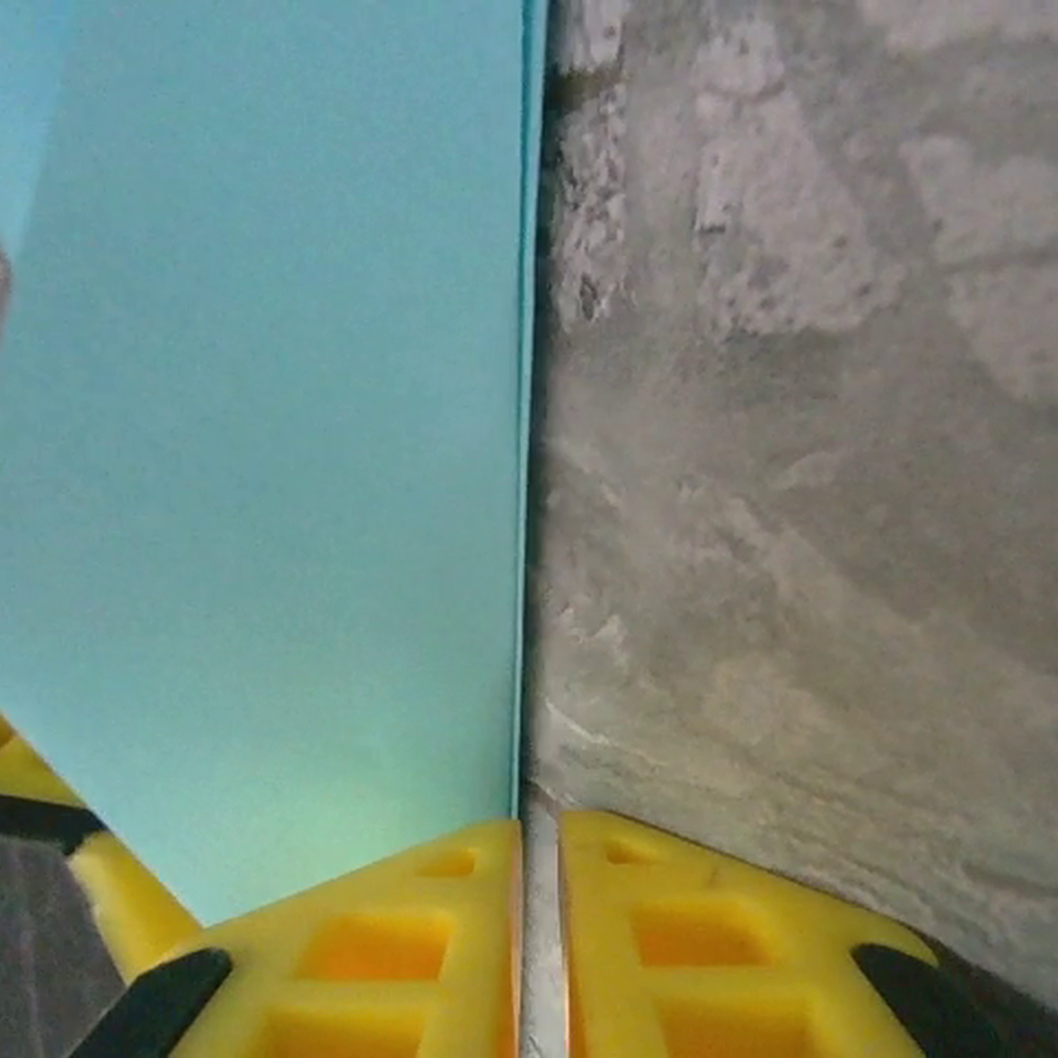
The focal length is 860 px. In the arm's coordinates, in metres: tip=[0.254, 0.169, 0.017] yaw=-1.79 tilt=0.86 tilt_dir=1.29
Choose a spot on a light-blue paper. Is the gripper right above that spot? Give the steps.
Light-blue paper: pixel (232, 578)
Going straight down, the gripper lands at: (577, 832)
Offset right in the image: about -0.029 m
Offset up in the image: about 0.029 m
Image right, in the arm's axes = (cos(yaw), sin(yaw)) = (cos(-1.79), sin(-1.79)) = (-0.217, -0.976)
Image up, in the arm's axes = (-sin(yaw), cos(yaw)) = (0.976, -0.217)
Move = offset right * image right + offset up * image up = -0.029 * (-0.217, -0.976) + 0.029 * (0.976, -0.217) = (0.035, 0.022) m
Target = tip + move = (0.254, 0.169) + (0.035, 0.022) = (0.289, 0.191) m
Distance to move = sqrt(0.035^2 + 0.022^2) = 0.041 m
Lined up (within 0.02 m)? 0.041 >= 0.02, so no
